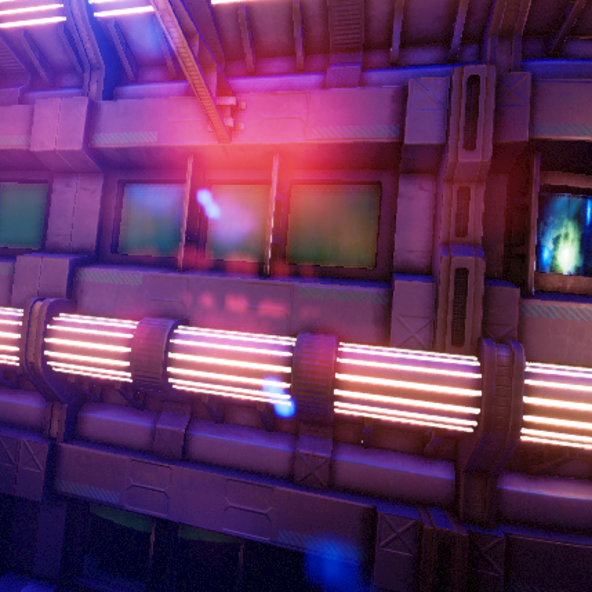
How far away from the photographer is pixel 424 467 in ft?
17.3

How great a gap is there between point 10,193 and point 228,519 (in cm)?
604

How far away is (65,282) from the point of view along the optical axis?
5.56 metres

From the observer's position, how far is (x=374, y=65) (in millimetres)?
5737

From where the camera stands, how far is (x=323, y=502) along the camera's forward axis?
506 cm

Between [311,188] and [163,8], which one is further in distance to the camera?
[311,188]

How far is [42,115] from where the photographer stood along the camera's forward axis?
18.9 ft

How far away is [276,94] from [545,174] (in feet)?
10.8

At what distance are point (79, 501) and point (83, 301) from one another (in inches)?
115

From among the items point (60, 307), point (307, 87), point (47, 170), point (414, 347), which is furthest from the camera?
point (47, 170)

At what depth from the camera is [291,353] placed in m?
4.66

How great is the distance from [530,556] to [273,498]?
8.52 feet

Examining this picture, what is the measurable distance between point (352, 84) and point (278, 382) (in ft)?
12.1

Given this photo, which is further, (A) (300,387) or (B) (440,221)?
(B) (440,221)

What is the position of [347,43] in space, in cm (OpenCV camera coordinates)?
(61, -318, 561)

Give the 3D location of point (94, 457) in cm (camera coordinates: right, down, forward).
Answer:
(-263, 210, 549)

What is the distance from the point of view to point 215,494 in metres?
5.23

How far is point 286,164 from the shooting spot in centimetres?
579

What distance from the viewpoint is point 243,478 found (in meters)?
5.24

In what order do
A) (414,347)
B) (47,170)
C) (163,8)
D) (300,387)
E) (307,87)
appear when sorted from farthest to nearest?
(47,170) → (307,87) → (414,347) → (300,387) → (163,8)

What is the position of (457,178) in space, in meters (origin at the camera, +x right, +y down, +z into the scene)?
(1.66, -1.24, 4.89)

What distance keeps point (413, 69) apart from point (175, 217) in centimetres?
362

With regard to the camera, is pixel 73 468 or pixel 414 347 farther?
pixel 73 468
